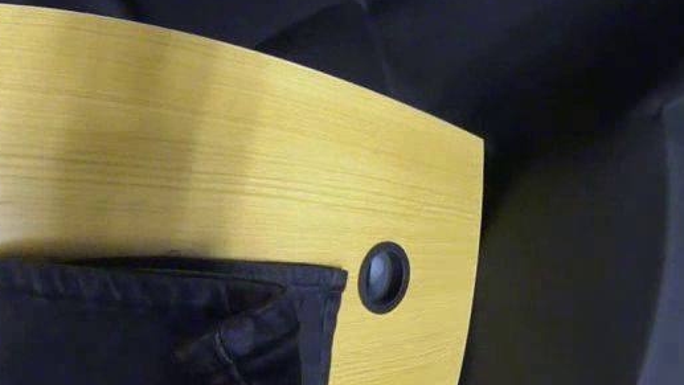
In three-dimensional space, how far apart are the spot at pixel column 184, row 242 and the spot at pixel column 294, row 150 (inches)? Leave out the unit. 3.6
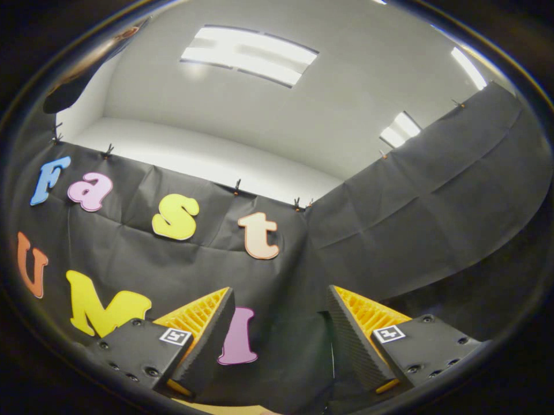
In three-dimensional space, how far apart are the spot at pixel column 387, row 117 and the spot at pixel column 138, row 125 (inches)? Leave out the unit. 132.6
